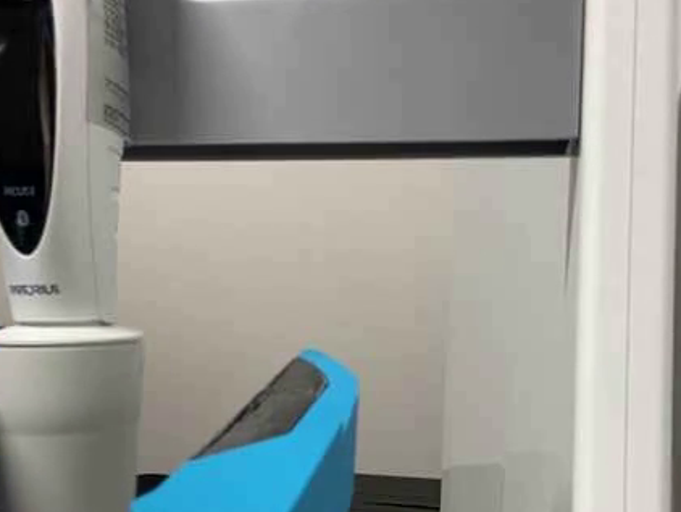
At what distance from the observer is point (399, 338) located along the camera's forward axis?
0.813m

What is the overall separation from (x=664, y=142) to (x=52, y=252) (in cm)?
13.4

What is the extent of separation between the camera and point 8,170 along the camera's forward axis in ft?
0.505

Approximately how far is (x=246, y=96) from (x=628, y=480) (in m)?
0.128

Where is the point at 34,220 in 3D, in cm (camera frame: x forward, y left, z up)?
(15.4, 6.6, 0.7)

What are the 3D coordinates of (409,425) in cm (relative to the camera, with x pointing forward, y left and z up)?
(82.0, -8.1, -20.1)

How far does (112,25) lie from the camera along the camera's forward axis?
0.561 feet

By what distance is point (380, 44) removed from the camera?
0.177 m

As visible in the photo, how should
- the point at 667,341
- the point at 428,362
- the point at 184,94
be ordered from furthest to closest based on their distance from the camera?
the point at 428,362 → the point at 184,94 → the point at 667,341

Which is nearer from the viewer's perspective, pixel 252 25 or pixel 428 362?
pixel 252 25

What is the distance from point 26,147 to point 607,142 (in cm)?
12.5

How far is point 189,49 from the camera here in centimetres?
18.6

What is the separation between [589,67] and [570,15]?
15 mm

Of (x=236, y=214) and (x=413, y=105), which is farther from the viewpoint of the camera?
(x=236, y=214)

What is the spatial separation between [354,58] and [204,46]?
39 millimetres

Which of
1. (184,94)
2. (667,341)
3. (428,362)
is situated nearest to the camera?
(667,341)

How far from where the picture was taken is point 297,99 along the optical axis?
18.1 centimetres

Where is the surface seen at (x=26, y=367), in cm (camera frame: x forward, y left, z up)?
(14.5, 6.4, -2.3)

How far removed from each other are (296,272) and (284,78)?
25.77 inches

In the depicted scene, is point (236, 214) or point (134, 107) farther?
point (236, 214)

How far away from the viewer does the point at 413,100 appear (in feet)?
0.576

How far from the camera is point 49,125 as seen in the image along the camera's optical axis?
15.3 centimetres

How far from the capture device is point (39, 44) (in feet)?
0.501
